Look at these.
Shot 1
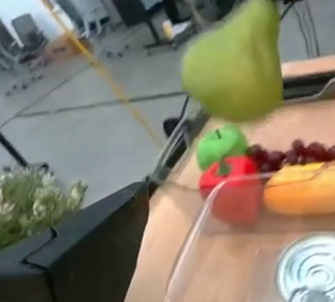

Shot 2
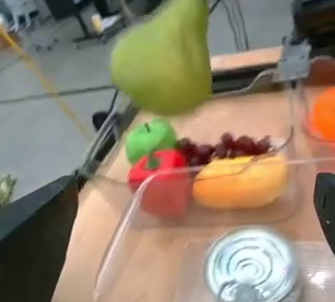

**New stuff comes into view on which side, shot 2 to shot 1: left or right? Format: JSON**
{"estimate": "left"}

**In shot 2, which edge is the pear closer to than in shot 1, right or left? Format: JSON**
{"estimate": "left"}

